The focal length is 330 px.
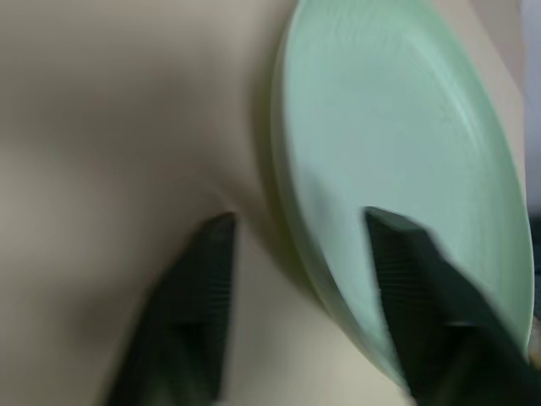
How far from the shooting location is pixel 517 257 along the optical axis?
19.9 centimetres

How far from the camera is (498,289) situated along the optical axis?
18.9cm

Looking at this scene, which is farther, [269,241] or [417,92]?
[417,92]

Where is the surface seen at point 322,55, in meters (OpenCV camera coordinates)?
(0.025, -0.066, 0.149)

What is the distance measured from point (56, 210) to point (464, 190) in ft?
0.705

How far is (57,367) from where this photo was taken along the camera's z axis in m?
0.075

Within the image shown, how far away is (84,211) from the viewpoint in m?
0.086

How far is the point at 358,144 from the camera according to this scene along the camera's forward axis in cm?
15.2

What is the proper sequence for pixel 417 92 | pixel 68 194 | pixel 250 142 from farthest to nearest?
pixel 417 92 > pixel 250 142 > pixel 68 194

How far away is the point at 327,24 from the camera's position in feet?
0.501

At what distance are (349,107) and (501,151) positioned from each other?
0.126m

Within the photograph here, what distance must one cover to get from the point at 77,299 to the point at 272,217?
6.3 centimetres

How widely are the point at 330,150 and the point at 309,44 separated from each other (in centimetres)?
4.8

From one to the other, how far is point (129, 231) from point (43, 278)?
0.022 meters

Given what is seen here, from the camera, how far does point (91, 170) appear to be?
9.0 centimetres

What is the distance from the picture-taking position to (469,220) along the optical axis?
20.3 cm

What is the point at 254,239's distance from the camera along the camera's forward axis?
0.110 m

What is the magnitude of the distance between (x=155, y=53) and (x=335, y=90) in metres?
0.079

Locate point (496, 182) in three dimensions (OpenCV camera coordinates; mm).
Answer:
(145, -13, 209)

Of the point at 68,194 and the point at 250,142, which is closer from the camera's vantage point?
the point at 68,194

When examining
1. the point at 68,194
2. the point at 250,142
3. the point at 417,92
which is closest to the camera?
the point at 68,194

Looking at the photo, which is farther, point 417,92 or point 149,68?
point 417,92

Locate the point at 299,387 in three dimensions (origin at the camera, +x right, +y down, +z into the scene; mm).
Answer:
(10, 58, 105)
